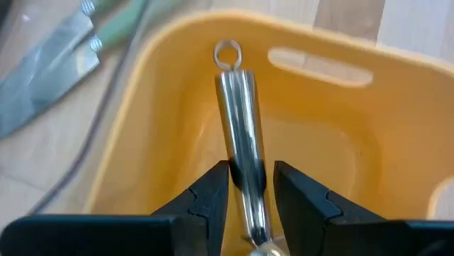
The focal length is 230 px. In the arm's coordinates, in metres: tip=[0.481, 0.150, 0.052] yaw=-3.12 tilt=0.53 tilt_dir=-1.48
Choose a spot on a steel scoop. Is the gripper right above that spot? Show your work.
Steel scoop: pixel (240, 116)
Going straight down, the gripper lands at: (250, 170)
Offset right in the image ~ -0.005 m
Offset up in the image ~ 0.022 m
Image right, in the arm's axes = (cos(yaw), sin(yaw)) = (cos(-3.12), sin(-3.12)) = (-1.000, -0.022)
Image up, in the arm's axes = (-sin(yaw), cos(yaw)) = (0.022, -1.000)
Move = offset right * image right + offset up * image up = -0.005 * (-1.000, -0.022) + 0.022 * (0.022, -1.000) = (0.005, -0.022) m
Goal = tip + move = (0.481, 0.150) + (0.005, -0.022) = (0.486, 0.128) m
Distance to move = sqrt(0.005**2 + (-0.022)**2) = 0.023 m
Lined up (within 0.02 m)? 0.023 >= 0.02, so no
